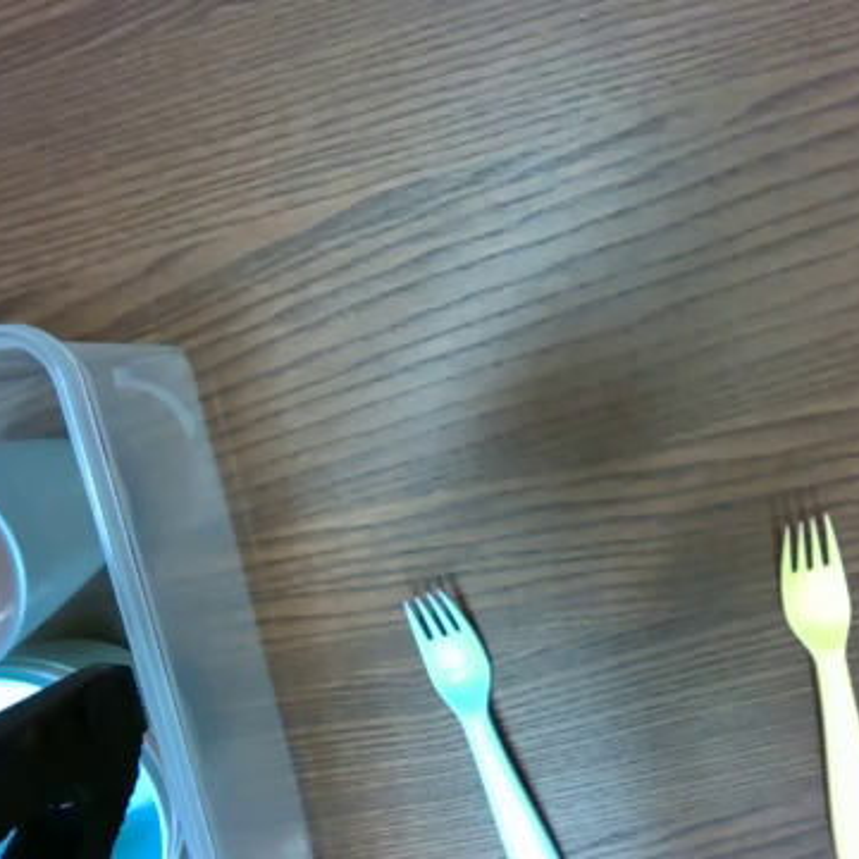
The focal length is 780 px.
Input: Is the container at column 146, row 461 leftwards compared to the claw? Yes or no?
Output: yes
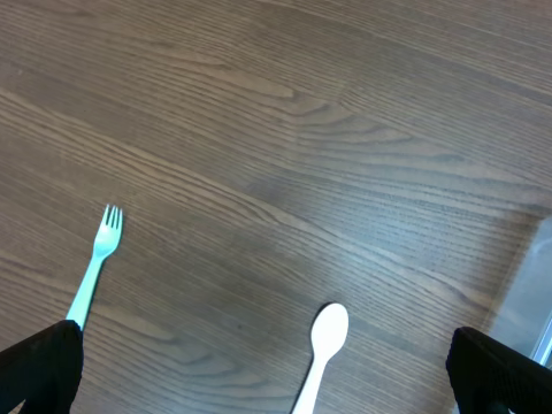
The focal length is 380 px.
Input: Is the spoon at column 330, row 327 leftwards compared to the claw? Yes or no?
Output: no
